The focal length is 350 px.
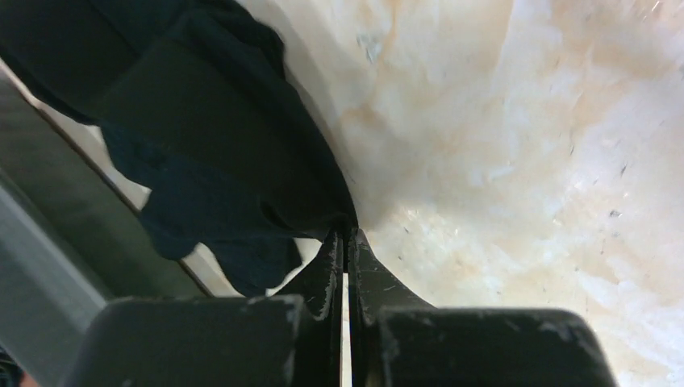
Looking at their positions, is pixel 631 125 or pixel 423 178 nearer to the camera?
pixel 631 125

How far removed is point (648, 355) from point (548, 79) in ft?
0.397

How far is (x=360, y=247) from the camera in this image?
0.396 ft

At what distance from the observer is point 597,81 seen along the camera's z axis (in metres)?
0.114

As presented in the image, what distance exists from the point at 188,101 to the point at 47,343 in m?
0.379

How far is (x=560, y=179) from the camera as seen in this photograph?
0.130 m

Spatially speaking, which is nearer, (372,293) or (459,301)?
(372,293)

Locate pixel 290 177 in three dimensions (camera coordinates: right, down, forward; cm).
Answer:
(-2.6, -0.7, 15.7)

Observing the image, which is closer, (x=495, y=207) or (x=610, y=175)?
(x=610, y=175)

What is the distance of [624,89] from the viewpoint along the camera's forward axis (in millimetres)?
112

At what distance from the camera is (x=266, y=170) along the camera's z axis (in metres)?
0.153

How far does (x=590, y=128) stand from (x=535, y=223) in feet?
0.136

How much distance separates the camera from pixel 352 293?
3.31 inches

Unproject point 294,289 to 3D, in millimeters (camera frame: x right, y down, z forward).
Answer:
(-13, 24, 85)

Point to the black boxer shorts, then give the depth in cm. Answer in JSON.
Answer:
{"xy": [202, 154], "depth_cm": 14.6}

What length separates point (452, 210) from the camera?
15.4 cm

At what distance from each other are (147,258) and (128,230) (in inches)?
0.94

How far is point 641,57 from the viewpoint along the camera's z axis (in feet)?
0.353
